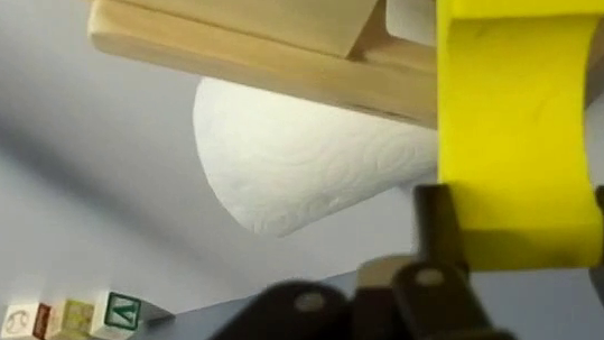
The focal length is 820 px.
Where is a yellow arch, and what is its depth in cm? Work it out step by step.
Position in the image: (517, 112)
Opposite edges: (437, 105), (584, 112)
Span in the image = sqrt((584 - 437)**2 + (112 - 105)**2) = 147 px
True span ~ 3.0 cm
Depth = focal length * true span / span in the image = 820 * 3.0 / 147 = 16.7 cm
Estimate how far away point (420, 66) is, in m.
0.248
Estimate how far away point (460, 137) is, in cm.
16.7
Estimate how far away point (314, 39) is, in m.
0.231
